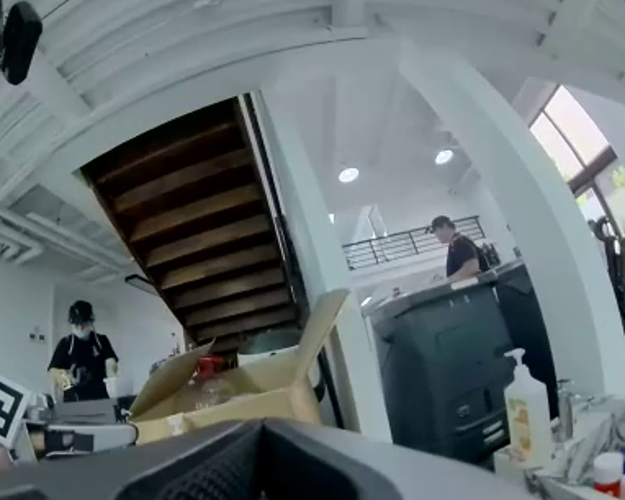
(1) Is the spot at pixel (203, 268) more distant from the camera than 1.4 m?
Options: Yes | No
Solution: Yes
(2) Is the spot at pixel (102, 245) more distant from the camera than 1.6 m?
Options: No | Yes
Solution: Yes
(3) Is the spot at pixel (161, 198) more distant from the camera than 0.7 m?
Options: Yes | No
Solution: Yes
